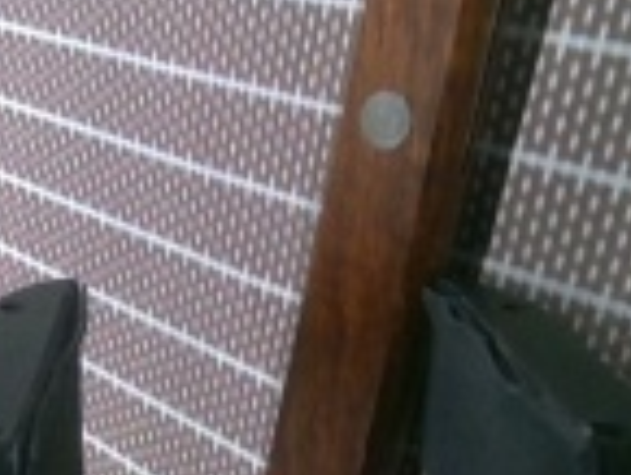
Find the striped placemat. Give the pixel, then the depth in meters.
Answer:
(110, 67), 0.146 meters

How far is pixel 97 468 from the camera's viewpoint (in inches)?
6.22

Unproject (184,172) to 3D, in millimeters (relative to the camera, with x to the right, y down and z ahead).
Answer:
(-20, -10, 139)

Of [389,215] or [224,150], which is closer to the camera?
[389,215]

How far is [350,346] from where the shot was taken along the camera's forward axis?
0.314 feet

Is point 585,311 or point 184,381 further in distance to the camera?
point 184,381

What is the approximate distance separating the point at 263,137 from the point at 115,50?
1.25 inches

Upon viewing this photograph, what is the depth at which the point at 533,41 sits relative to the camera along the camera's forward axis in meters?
0.108

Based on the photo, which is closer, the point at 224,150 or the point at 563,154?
the point at 563,154

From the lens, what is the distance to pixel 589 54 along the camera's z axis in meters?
0.105

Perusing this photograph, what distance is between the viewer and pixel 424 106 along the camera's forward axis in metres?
0.088

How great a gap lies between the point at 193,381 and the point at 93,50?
54mm

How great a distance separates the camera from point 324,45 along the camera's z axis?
12.3 cm

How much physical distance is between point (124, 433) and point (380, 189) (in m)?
0.081

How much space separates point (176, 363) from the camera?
0.144 meters

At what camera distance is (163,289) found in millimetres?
144

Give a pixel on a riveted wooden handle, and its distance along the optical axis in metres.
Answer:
[393,111], 0.089 metres

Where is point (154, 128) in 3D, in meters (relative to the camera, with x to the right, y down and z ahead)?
(-0.025, -0.016, 0.142)

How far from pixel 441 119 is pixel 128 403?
0.279ft
